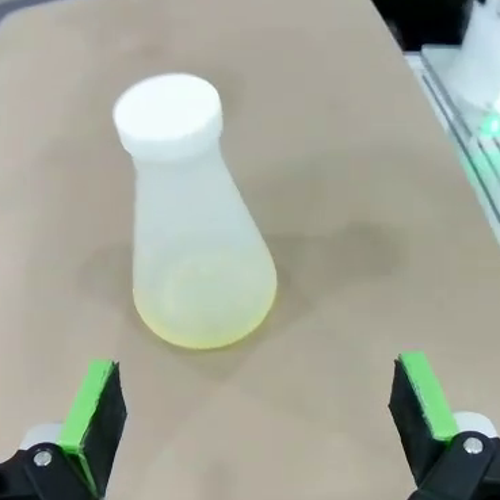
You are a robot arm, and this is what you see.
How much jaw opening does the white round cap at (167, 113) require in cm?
About 5.0 centimeters across.

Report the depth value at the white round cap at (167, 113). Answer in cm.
I'd say 22.2 centimeters.

